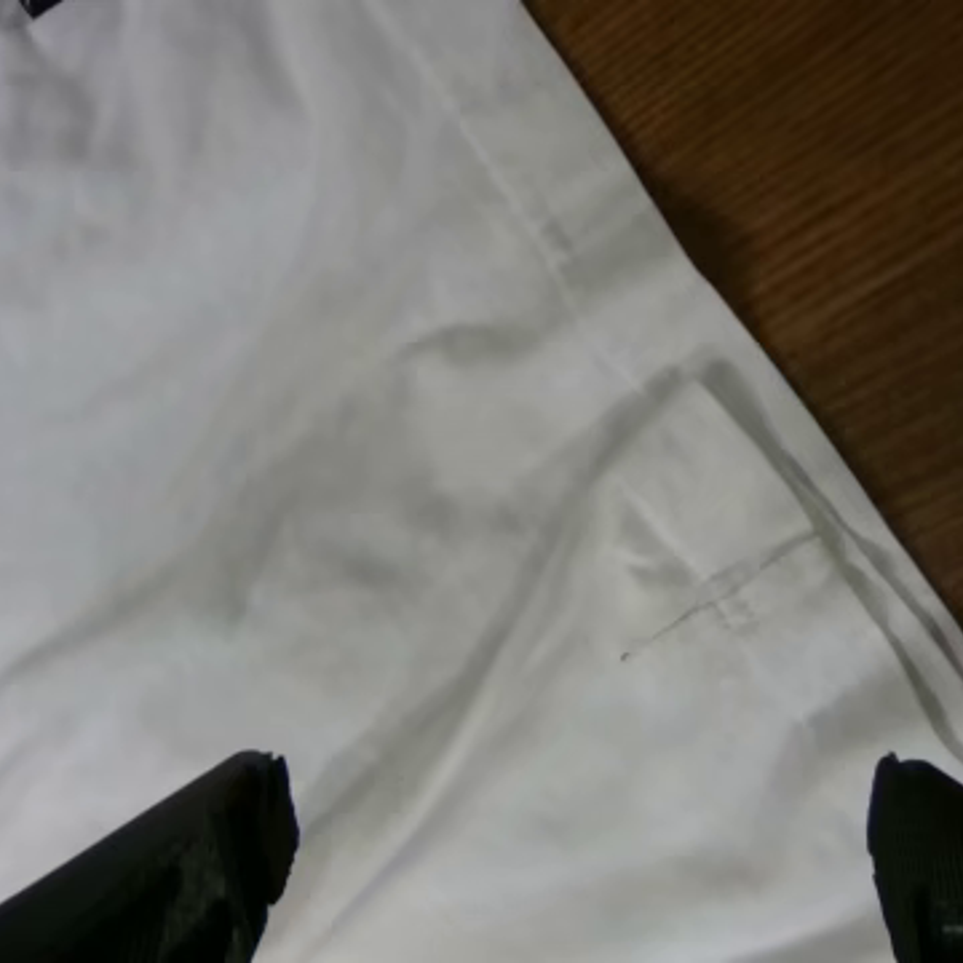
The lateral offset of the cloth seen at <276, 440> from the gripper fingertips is 7.0 cm to the left.
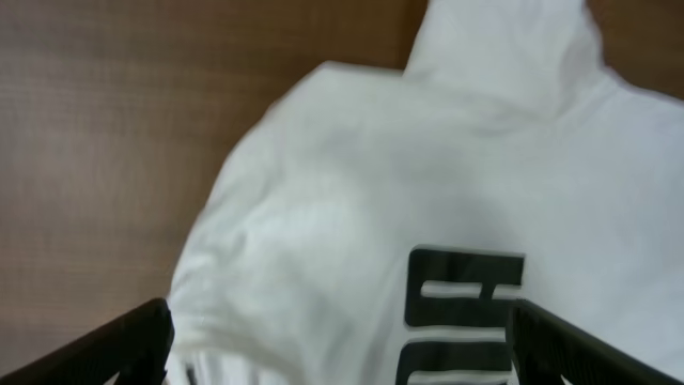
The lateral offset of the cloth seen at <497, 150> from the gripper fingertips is 10.3 cm to the right.
